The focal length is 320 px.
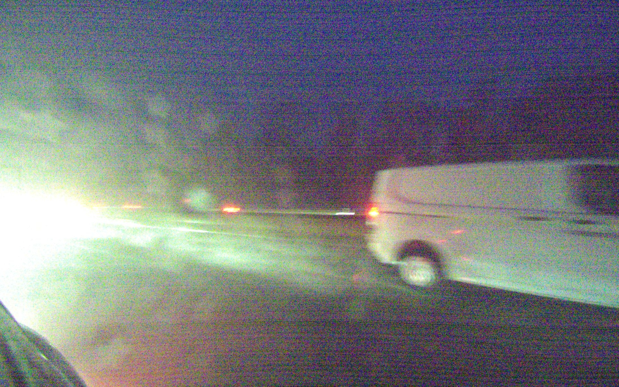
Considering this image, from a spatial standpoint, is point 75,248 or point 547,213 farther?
point 75,248

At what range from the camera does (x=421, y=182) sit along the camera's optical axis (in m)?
5.01

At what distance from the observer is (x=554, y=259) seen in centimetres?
389

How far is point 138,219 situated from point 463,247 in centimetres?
1859

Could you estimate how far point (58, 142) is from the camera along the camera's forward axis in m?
3.77

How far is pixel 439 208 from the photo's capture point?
474cm

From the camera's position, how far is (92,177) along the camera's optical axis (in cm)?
355

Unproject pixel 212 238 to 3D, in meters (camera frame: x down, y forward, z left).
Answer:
(1.63, 11.59, 3.33)

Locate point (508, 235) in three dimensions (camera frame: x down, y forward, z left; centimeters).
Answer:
(54, 417, -264)

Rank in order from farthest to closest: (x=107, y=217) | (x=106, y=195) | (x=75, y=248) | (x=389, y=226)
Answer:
1. (x=107, y=217)
2. (x=106, y=195)
3. (x=75, y=248)
4. (x=389, y=226)

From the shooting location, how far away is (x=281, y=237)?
11.3 m

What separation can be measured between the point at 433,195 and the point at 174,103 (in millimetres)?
4203

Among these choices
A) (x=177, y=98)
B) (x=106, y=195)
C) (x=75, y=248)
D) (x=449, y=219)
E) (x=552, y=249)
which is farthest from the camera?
(x=106, y=195)

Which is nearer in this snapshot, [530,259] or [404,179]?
[530,259]

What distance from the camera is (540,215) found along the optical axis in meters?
4.14

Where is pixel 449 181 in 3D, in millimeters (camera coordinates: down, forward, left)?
(-153, 4790, -2152)

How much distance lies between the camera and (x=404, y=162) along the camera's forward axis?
5182mm

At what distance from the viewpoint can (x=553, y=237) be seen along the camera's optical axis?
3.94 metres

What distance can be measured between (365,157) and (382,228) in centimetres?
123

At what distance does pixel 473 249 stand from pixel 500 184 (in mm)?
926

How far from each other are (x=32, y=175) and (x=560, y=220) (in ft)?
21.3

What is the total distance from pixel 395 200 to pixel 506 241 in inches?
64.7

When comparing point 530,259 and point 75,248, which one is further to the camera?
point 75,248
